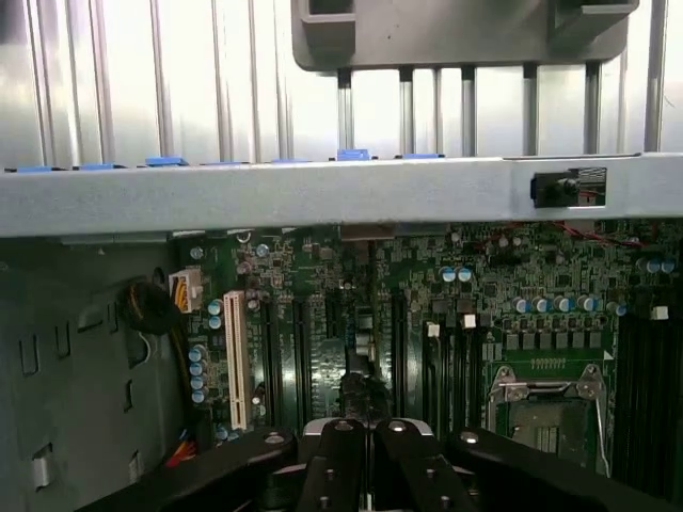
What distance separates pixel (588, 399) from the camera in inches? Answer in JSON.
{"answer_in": 10.5}
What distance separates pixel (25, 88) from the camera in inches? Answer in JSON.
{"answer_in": 10.6}
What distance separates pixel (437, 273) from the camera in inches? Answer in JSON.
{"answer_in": 10.3}
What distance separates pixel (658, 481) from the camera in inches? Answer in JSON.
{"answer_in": 10.7}
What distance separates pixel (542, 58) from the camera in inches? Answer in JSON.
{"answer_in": 10.3}
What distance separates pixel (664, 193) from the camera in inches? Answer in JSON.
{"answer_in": 4.3}
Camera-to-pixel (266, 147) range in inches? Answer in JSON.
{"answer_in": 10.7}
